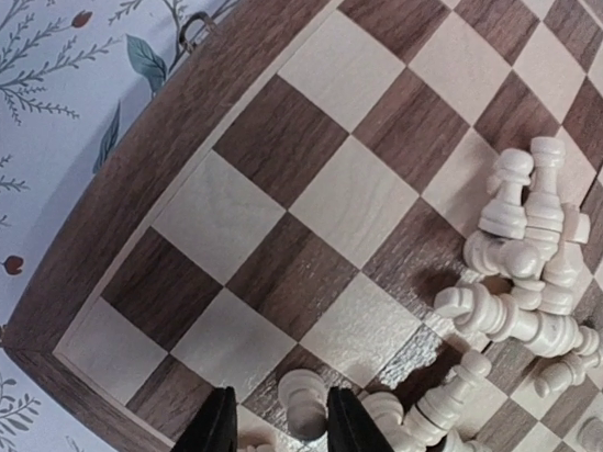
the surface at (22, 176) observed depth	12.6 centimetres
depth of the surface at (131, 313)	11.2 centimetres
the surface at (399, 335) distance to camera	11.9 centimetres
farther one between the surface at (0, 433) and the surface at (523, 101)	the surface at (0, 433)
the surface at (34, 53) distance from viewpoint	12.1 centimetres
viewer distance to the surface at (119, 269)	11.0 centimetres
